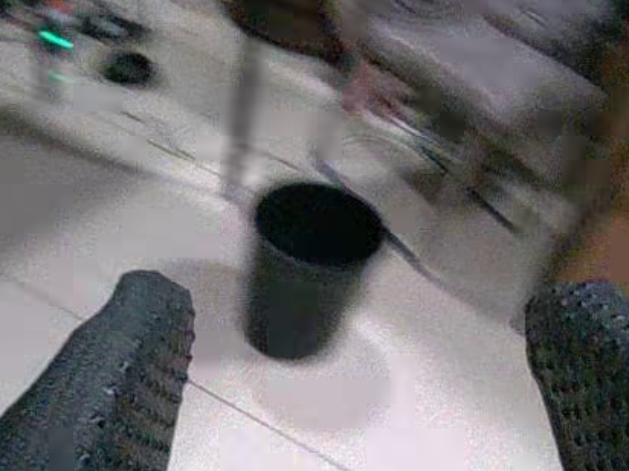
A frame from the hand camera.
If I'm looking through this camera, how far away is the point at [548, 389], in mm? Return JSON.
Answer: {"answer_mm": 95}
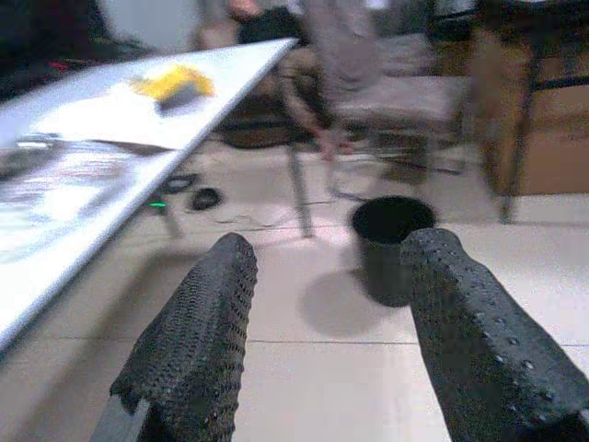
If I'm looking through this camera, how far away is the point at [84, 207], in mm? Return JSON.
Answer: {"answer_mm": 403}
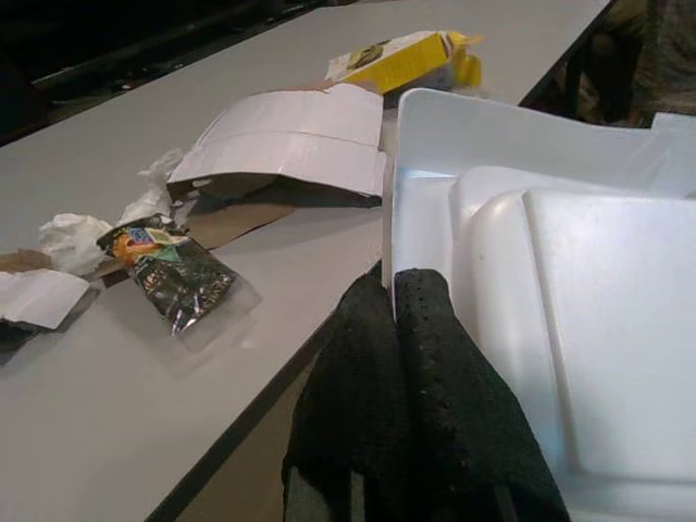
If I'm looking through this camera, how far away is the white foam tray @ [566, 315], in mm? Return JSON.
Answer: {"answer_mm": 99}
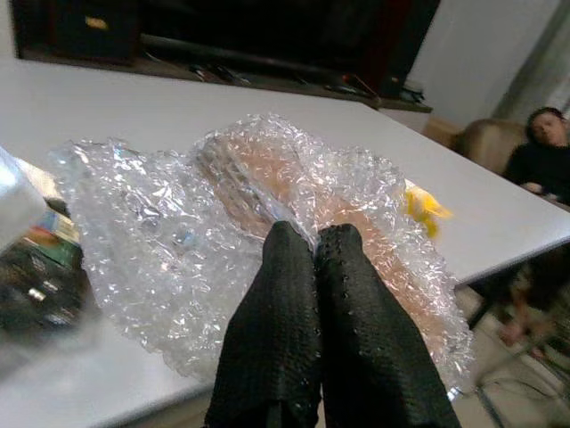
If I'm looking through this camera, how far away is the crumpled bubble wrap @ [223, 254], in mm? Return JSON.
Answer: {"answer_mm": 117}
